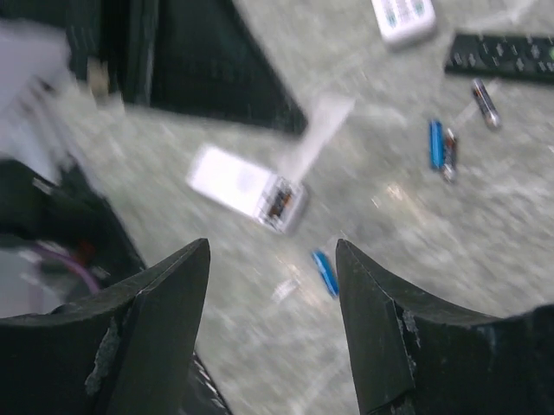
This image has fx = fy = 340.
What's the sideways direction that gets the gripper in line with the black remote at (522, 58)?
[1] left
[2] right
[2] right
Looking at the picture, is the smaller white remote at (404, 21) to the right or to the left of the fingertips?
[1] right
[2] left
[1] right
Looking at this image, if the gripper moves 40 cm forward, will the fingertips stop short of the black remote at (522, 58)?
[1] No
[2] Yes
[1] No
